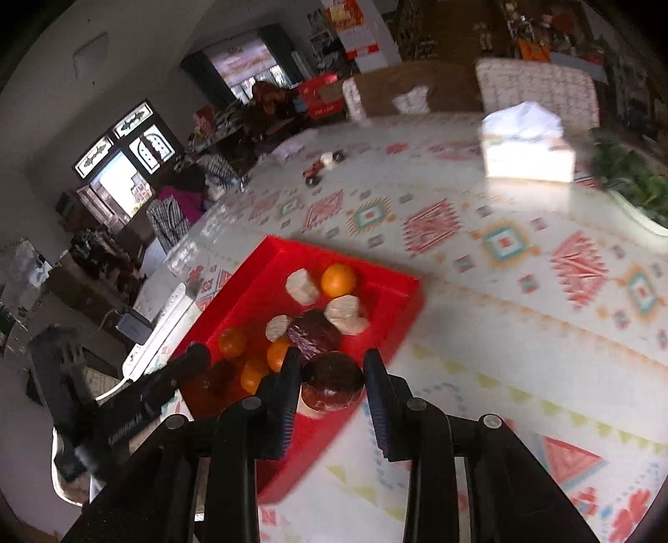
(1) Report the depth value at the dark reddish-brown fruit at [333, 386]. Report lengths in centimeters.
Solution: 10.5 cm
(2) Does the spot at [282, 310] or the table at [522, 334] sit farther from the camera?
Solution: the spot at [282, 310]
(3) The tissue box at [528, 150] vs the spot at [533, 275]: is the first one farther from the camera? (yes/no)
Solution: yes
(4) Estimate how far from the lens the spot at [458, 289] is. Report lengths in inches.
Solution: 8.4 in
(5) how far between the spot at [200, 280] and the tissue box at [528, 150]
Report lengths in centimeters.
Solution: 56.0 cm
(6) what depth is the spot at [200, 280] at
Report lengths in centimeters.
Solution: 43.6 cm
